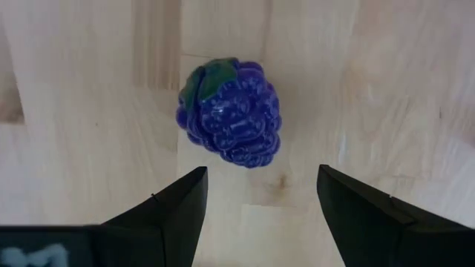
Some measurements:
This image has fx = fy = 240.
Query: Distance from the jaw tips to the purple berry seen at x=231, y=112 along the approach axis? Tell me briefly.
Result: It's 0.7 cm.
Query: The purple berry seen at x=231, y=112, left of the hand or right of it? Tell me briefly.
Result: Left, no doubt.
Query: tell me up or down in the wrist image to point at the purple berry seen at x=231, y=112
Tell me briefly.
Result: Should be up.
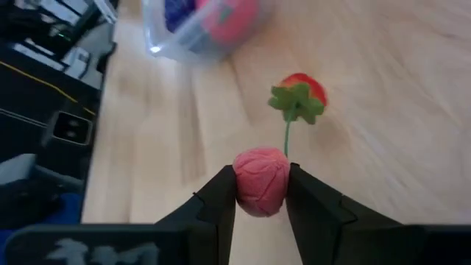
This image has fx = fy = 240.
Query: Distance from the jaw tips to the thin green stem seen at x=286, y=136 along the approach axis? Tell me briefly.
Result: It's 4.4 cm.
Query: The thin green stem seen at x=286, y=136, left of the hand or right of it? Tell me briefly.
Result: Right, no doubt.
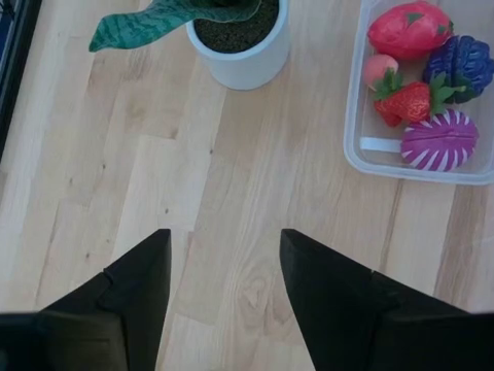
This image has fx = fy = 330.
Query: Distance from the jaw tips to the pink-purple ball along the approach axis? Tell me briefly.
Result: It's 17.6 cm.
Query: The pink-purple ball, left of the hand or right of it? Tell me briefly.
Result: Right, no doubt.
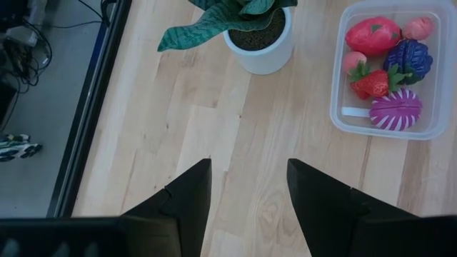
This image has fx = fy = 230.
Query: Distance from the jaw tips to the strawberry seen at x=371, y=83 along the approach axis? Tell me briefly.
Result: It's 19.3 cm.
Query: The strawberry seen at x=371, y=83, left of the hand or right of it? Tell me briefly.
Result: Right, no doubt.
